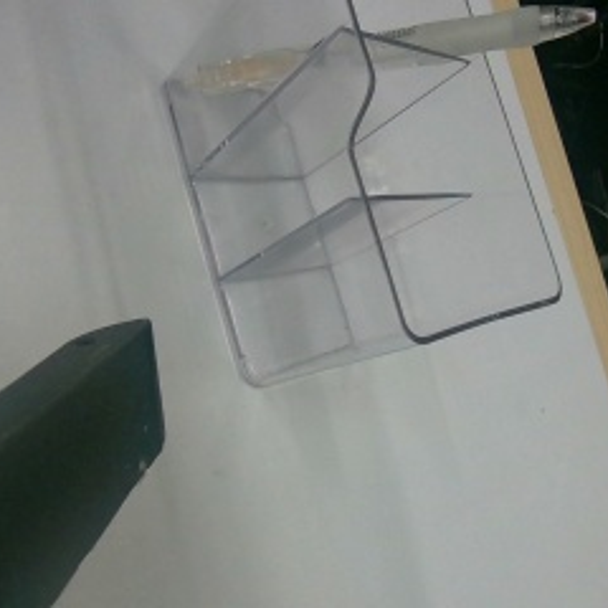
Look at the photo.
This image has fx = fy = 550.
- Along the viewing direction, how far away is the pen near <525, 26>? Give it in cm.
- 16.8 centimeters
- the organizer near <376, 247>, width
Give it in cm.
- 11.7 centimeters
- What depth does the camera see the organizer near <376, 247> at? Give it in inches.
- 5.7 inches
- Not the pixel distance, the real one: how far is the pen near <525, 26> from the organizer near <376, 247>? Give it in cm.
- 8.7 centimeters
